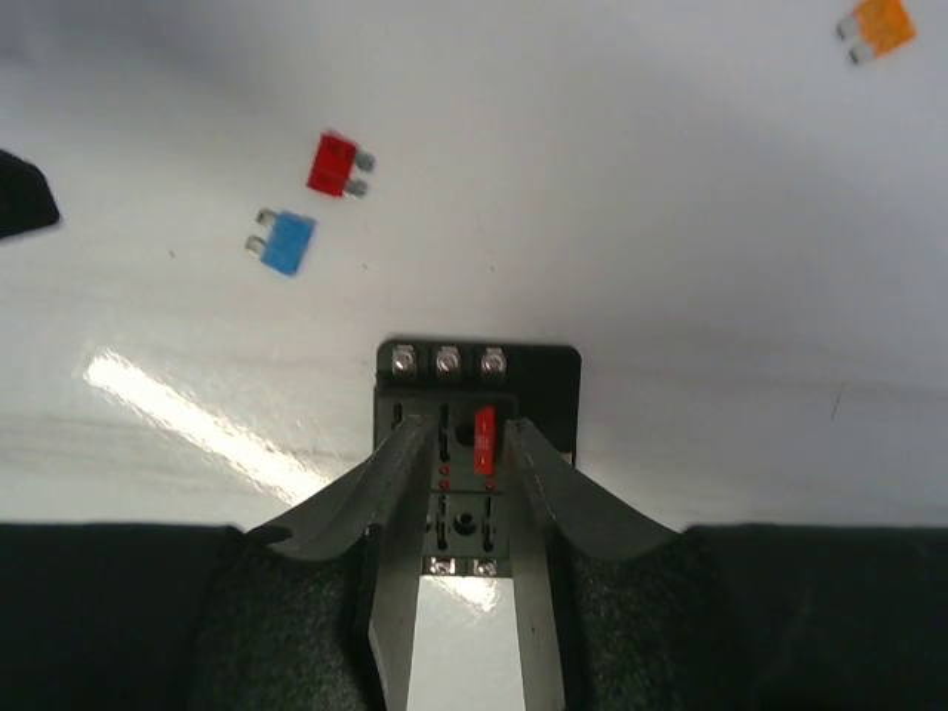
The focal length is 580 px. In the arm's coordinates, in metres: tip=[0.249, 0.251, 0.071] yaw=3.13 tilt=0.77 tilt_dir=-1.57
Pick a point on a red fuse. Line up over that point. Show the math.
Red fuse: pixel (485, 421)
Where the gripper would land: (462, 401)
Error right in the image ≈ 0.007 m
Error up in the image ≈ -0.006 m
Image right, in the arm's axes = (cos(yaw), sin(yaw)) = (cos(3.13), sin(3.13)) = (-1.000, 0.012)
Image up, in the arm's axes = (-sin(yaw), cos(yaw)) = (-0.012, -1.000)
Move = error right * image right + error up * image up = 0.007 * (-1.000, 0.012) + (-0.006) * (-0.012, -1.000) = (-0.007, 0.006) m
New position = tip + move = (0.249, 0.251) + (-0.007, 0.006) = (0.242, 0.257) m
Length of the move = sqrt((-0.007)^2 + 0.006^2) = 0.009 m
Already lined up (within 0.02 m)? 0.009 < 0.02, so yes
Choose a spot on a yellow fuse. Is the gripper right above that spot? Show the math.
Yellow fuse: pixel (880, 25)
Where the gripper would land: (462, 401)
Error right in the image ≈ 0.138 m
Error up in the image ≈ 0.122 m
Image right, in the arm's axes = (cos(yaw), sin(yaw)) = (cos(3.13), sin(3.13)) = (-1.000, 0.012)
Image up, in the arm's axes = (-sin(yaw), cos(yaw)) = (-0.012, -1.000)
Move = error right * image right + error up * image up = 0.138 * (-1.000, 0.012) + 0.122 * (-0.012, -1.000) = (-0.139, -0.120) m
New position = tip + move = (0.249, 0.251) + (-0.139, -0.120) = (0.110, 0.131) m
Length of the move = sqrt((-0.139)^2 + (-0.120)^2) = 0.184 m
Lined up (within 0.02 m)? 0.184 >= 0.02, so no
